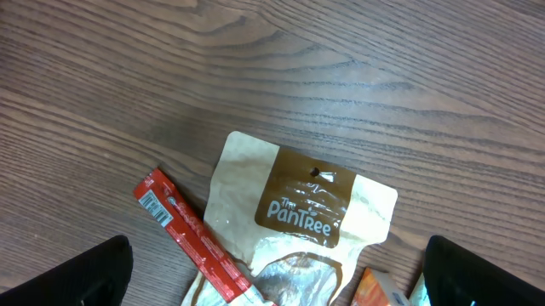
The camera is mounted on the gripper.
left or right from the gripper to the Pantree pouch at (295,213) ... right
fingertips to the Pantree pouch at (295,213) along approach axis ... 106 millimetres
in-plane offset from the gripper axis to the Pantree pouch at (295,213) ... right: 18 millimetres / down: 67 millimetres
